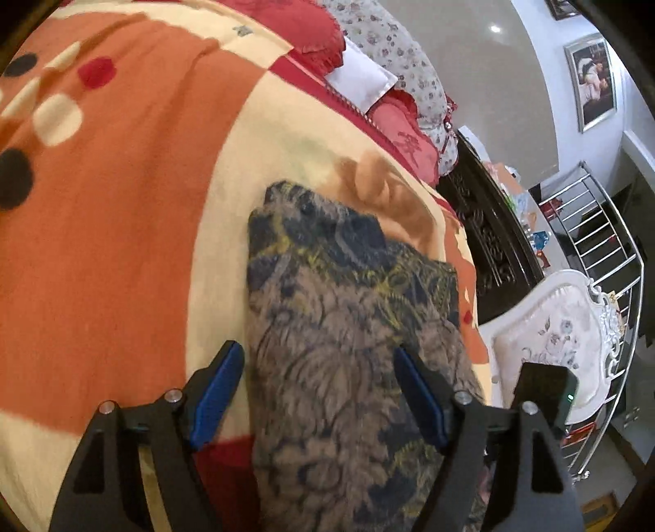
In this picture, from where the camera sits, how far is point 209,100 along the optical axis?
117mm

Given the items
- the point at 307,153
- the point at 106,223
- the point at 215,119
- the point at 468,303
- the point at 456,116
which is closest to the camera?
the point at 106,223

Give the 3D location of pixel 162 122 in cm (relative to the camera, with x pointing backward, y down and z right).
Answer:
(-9.9, -8.7, -8.6)

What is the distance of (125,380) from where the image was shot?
6.8cm

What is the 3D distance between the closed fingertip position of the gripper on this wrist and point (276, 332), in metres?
0.031

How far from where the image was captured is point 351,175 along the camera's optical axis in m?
0.189

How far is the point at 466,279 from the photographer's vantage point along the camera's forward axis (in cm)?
51.7

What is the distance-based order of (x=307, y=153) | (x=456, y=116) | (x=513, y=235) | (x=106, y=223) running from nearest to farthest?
1. (x=106, y=223)
2. (x=307, y=153)
3. (x=513, y=235)
4. (x=456, y=116)

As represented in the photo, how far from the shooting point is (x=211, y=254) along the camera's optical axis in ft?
0.377

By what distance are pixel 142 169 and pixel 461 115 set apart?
155.5 cm

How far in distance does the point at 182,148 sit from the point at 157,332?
9.6 centimetres

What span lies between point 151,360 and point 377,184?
20.5 centimetres

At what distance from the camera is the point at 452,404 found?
0.226 feet

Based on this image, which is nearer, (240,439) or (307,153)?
(240,439)

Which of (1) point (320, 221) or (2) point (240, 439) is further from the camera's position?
(1) point (320, 221)

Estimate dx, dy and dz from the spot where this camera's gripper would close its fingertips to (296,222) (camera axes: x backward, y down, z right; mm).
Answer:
(-5, -66, -11)

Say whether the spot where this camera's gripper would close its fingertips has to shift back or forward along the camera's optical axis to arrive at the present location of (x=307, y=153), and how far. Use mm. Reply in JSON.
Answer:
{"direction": "forward", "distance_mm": 35}

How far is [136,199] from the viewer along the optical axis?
0.090 m

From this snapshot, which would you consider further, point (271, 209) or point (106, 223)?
point (271, 209)

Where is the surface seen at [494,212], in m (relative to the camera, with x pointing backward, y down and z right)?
(-0.943, -0.320, 0.843)

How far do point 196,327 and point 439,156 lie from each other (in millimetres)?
1164

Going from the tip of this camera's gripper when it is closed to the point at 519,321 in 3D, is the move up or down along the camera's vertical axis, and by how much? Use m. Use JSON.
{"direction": "down", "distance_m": 0.095}

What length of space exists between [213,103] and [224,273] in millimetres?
109

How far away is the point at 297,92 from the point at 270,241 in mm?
149

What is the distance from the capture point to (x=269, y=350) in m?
0.105

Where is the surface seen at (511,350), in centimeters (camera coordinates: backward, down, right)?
(-58.4, 21.9, 60.1)

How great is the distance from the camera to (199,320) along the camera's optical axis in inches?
4.02
